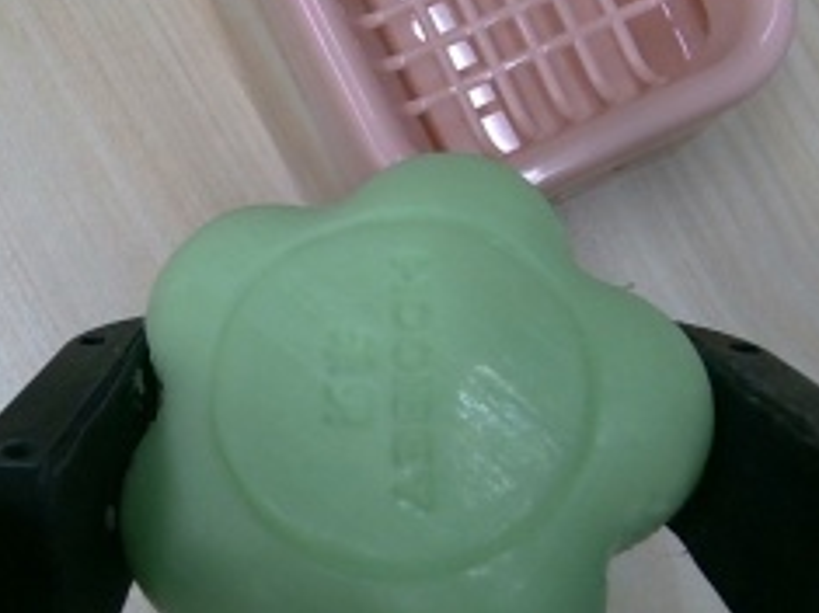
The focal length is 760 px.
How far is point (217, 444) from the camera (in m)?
0.08
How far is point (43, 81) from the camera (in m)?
0.17
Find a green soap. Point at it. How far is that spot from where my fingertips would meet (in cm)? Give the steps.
Where the fingertips would meet: at (389, 353), depth: about 11.2 cm
Green soap: at (430, 433), depth: about 7.1 cm
Ahead = object depth - fingertip depth = 7.1 - 11.2 = -4.1 cm
Right of the fingertips: about 0.1 cm
Down from the fingertips: about 0.5 cm
Straight-line distance = sqrt(ahead^2 + right^2 + down^2) = sqrt((-4.1)^2 + 0.1^2 + 0.5^2) = 4.1 cm
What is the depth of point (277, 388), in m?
0.07
